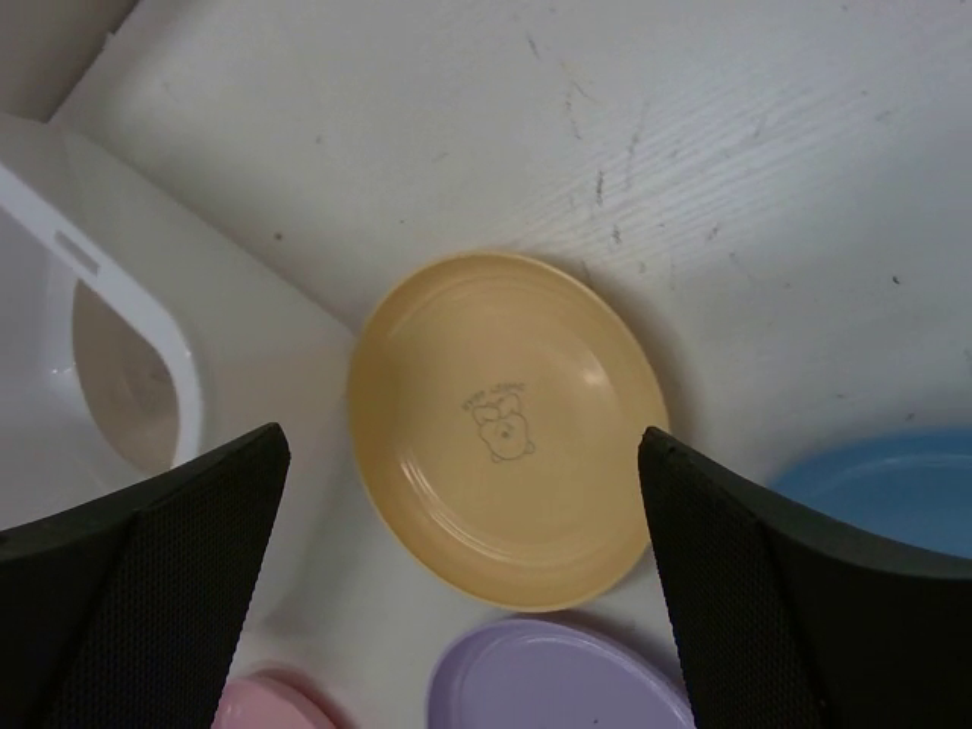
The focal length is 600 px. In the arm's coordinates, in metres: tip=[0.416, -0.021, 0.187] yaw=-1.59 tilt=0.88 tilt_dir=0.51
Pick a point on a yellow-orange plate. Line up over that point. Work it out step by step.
Yellow-orange plate: at (504, 394)
Spot straight below the gripper: (641, 367)
Error right in the image ≈ -0.083 m
Error up in the image ≈ -0.025 m
Image right, in the arm's axes = (cos(yaw), sin(yaw)) = (cos(-1.59), sin(-1.59)) = (-0.019, -1.000)
Image up, in the arm's axes = (-sin(yaw), cos(yaw)) = (1.000, -0.019)
Move = error right * image right + error up * image up = -0.083 * (-0.019, -1.000) + (-0.025) * (1.000, -0.019) = (-0.023, 0.083) m
Target = tip + move = (0.416, -0.021) + (-0.023, 0.083) = (0.393, 0.062) m
Length of the move = sqrt((-0.023)^2 + 0.083^2) = 0.086 m
Lined up before moving (within 0.02 m)? 0.086 >= 0.02, so no
